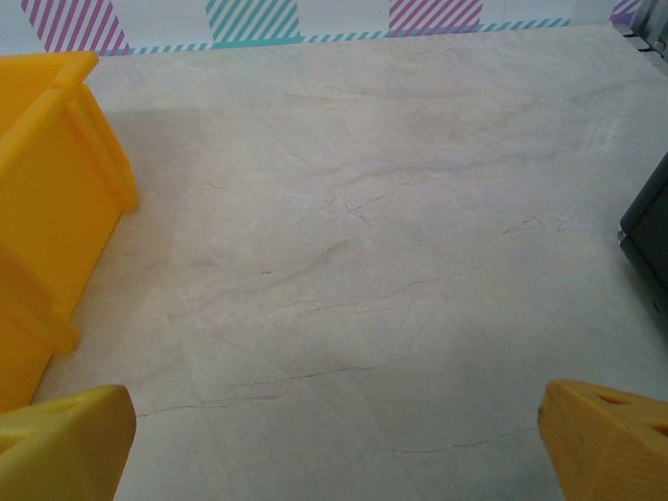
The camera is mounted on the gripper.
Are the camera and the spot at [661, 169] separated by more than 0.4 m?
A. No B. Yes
A
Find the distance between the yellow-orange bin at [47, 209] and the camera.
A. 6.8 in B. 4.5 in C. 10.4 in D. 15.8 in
A
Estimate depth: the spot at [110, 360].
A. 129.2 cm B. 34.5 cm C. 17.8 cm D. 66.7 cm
C
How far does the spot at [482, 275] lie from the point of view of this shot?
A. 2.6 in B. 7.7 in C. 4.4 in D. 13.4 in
B
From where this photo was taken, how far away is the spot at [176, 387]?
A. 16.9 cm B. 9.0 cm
A
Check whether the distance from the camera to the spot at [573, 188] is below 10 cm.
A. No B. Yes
A
